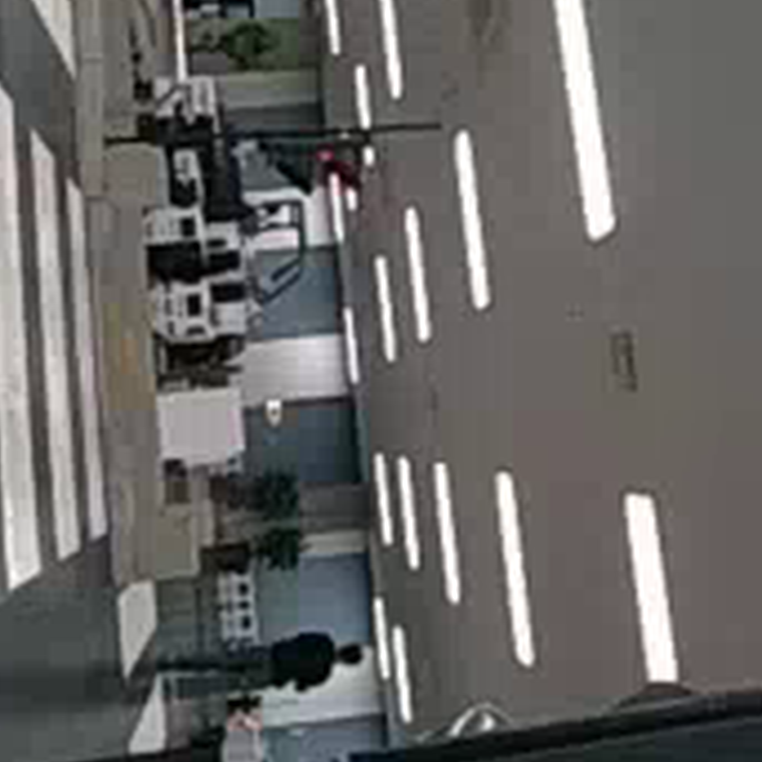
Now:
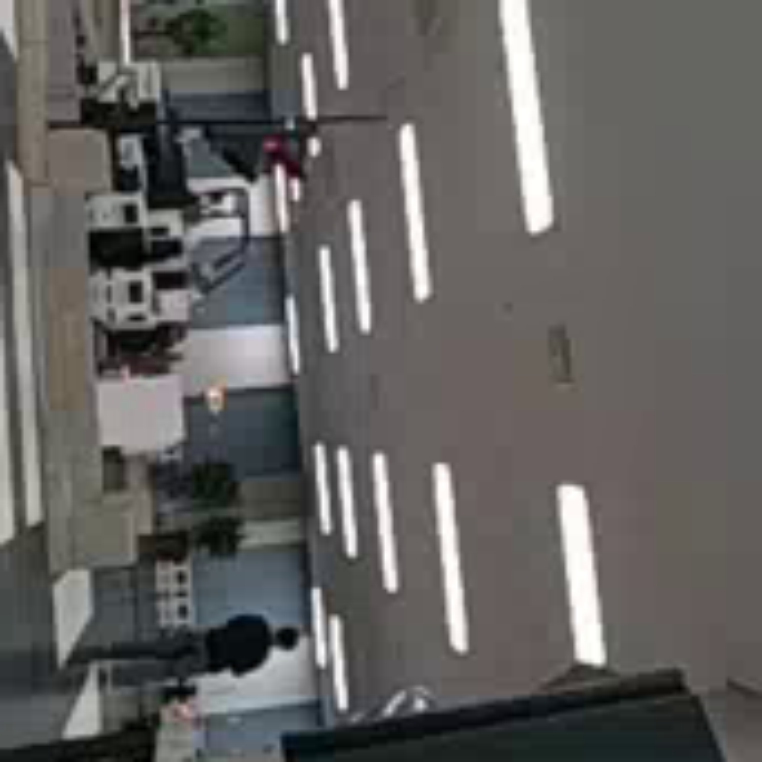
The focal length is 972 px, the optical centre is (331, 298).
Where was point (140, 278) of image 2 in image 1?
[198, 291]
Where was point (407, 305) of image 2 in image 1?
[466, 313]
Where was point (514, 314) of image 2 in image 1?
[576, 321]
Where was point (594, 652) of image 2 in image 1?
[667, 670]
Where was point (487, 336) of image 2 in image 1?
[549, 344]
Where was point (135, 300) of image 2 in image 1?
[194, 313]
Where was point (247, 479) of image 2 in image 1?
[307, 490]
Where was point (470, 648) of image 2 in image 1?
[536, 661]
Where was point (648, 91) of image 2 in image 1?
[711, 90]
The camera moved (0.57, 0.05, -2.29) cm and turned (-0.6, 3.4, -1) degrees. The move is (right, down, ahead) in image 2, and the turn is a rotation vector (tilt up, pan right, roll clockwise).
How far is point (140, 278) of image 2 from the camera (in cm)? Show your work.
In image 1: (198, 291)
Lens distortion: small
Without the rotation = (198, 291) rotated by (0.6, -3.4, 1) degrees = (139, 278)
Disparity in x = 139 - 140 = -1 px, too small to triangulate
Depth by eye ≈ 936.4 cm
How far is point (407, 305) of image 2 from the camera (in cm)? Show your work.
In image 1: (466, 313)
Lens distortion: small
Without the rotation = (466, 313) rotated by (0.6, -3.4, 1) degrees = (407, 305)
Disparity in x = 407 - 407 = 0 px, too small to triangulate
Depth by eye ≈ 751.4 cm
